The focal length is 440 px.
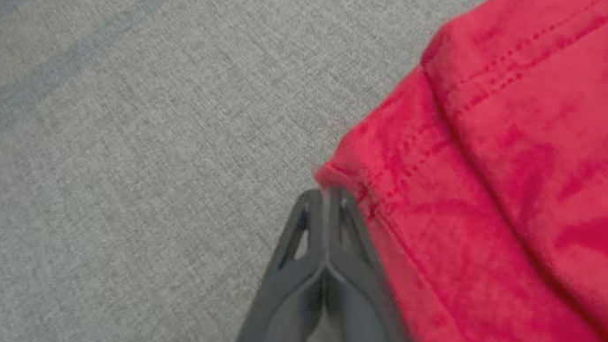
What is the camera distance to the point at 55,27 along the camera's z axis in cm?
17.2

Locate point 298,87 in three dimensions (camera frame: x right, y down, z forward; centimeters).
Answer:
(-0.2, -2.9, 15.0)

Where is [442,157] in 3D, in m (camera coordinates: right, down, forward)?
(0.031, -0.003, 0.098)

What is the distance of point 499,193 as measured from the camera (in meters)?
0.091

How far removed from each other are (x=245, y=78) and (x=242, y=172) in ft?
0.121

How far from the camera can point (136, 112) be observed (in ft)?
0.491

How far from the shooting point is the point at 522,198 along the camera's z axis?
88mm

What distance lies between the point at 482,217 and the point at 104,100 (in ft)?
0.420

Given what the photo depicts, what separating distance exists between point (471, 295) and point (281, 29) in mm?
116

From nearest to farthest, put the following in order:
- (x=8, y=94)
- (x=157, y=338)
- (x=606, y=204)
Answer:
(x=606, y=204)
(x=157, y=338)
(x=8, y=94)

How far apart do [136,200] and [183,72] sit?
5.0 cm

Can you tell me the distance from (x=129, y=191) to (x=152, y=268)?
0.085 ft

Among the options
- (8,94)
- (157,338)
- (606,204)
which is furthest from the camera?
(8,94)

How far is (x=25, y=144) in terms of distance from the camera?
14.8cm

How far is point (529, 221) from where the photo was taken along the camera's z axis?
0.086 m

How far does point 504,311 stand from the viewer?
0.280ft

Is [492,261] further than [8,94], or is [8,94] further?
[8,94]

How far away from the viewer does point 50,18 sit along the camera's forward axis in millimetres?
174

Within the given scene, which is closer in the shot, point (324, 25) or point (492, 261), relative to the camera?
point (492, 261)

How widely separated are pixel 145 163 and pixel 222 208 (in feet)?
0.101

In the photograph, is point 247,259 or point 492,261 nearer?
point 492,261

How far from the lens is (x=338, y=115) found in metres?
0.142

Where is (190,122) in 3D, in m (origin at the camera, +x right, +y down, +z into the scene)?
(-0.038, -0.016, 0.146)
